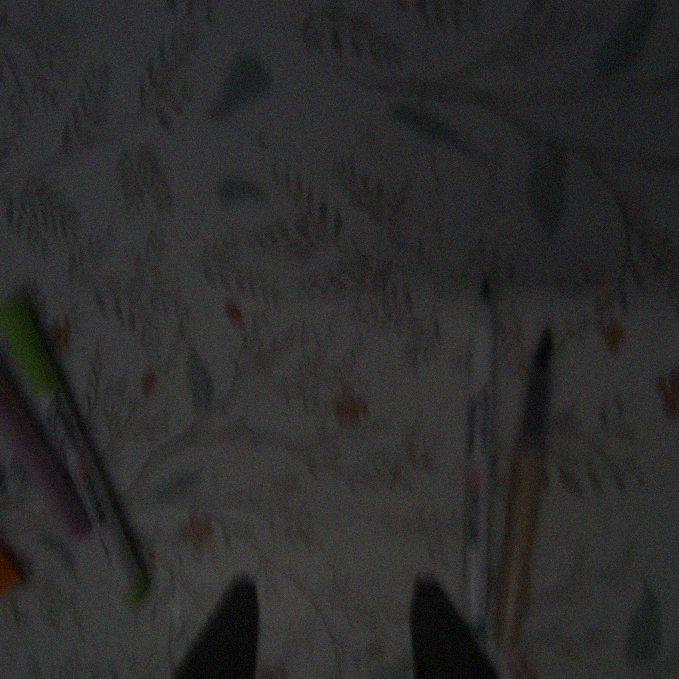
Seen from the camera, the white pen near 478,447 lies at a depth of 0.172 m.
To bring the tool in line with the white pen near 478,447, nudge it right.
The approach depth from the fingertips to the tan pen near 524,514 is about 0.064 m.
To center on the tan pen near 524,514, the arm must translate right.
